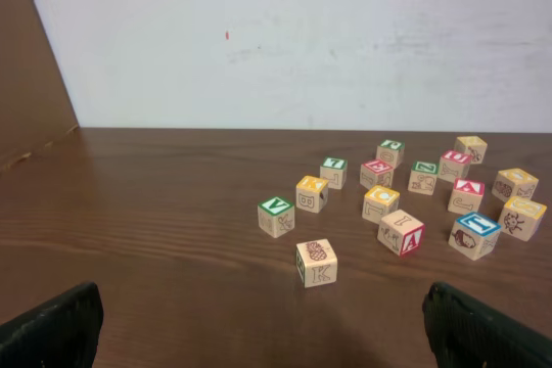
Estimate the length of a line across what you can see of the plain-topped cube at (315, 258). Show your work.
Physical span ≈ 3.8 cm
Edge pixels: (313, 241), (320, 284)
Apparent span = √((320 − 313)² + (284 − 241)²) = 44 px
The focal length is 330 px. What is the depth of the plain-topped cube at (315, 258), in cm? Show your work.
Distance = focal length × physical span / apparent span = 330 × 3.8 / 44 = 28.5 cm
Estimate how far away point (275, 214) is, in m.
0.352
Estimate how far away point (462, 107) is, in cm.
54.8
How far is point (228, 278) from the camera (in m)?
0.320
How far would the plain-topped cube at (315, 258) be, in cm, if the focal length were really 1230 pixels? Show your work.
Distance = focal length × physical span / apparent span = 1230 × 3.8 / 44 = 106.2 cm
